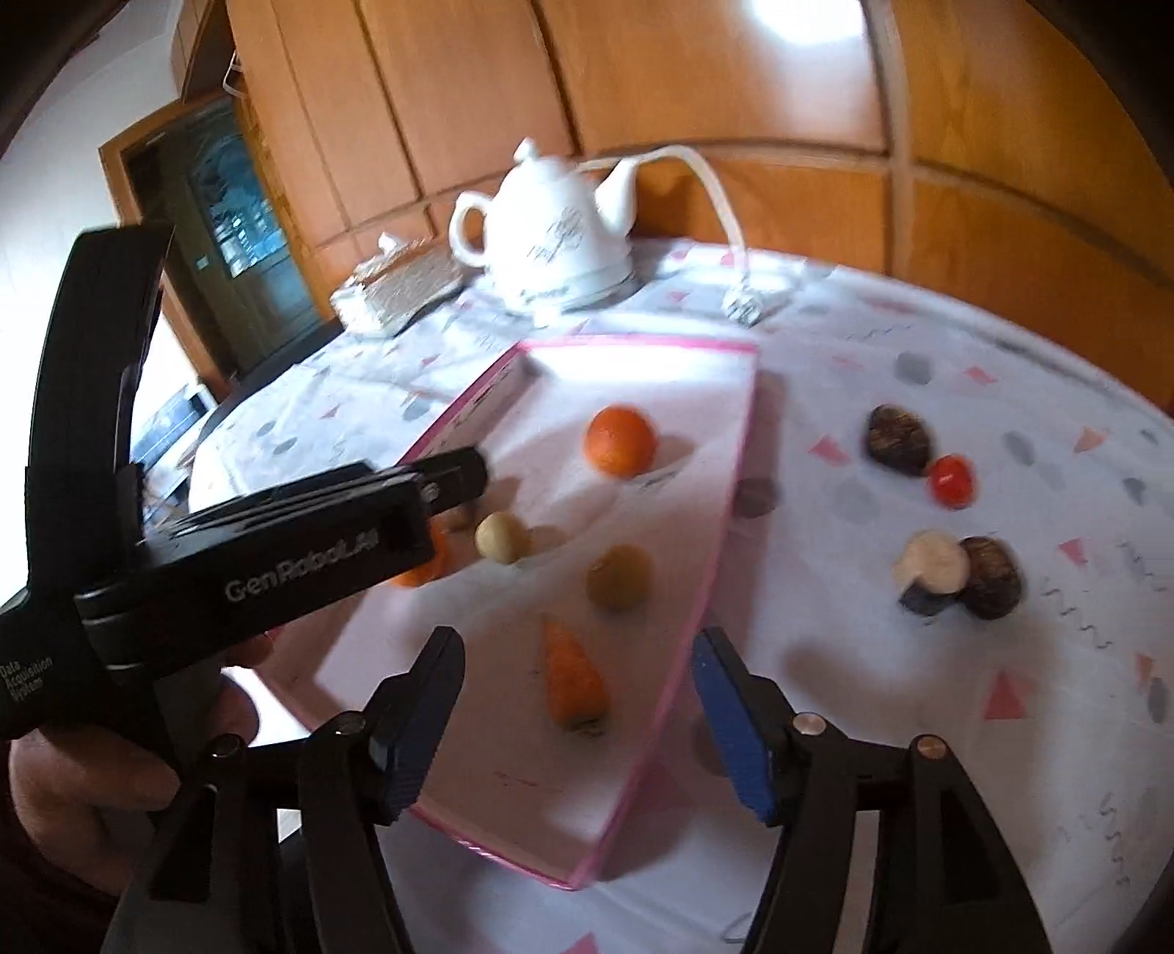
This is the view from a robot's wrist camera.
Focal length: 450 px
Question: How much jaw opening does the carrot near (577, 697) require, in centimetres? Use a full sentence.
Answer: The physical width of the carrot near (577, 697) comes out to 1.9cm.

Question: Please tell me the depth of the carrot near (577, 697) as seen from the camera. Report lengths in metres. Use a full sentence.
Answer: From the viewpoint of this photo, the carrot near (577, 697) is 0.146m away.

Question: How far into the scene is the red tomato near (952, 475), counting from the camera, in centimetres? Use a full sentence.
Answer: The red tomato near (952, 475) is at a depth of 17.4cm.

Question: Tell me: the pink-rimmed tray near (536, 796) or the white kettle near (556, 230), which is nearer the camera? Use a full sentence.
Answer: Weighing the pink-rimmed tray near (536, 796) against the white kettle near (556, 230) for camera distance, the nearer is the pink-rimmed tray.

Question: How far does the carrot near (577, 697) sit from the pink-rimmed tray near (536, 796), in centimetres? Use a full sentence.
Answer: The distance from the pink-rimmed tray near (536, 796) to the carrot near (577, 697) is 4.2cm.

